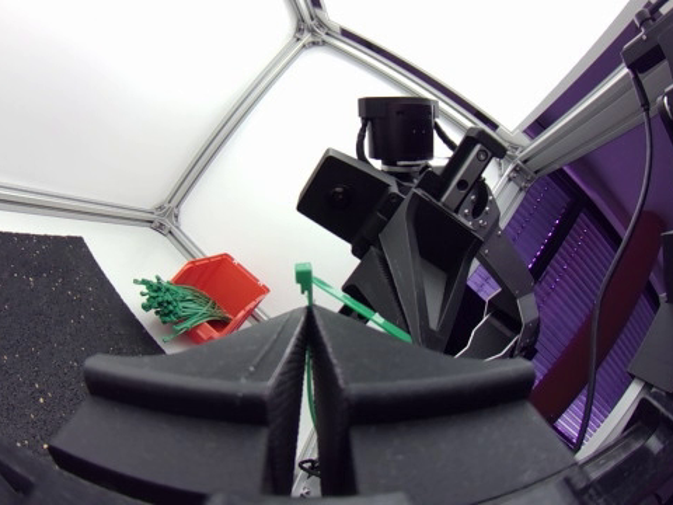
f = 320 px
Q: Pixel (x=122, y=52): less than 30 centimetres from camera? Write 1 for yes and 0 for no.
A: 0
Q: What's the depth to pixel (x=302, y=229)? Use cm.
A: I'd estimate 82.4 centimetres.
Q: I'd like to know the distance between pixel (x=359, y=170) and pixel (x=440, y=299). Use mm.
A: I get 94 millimetres.
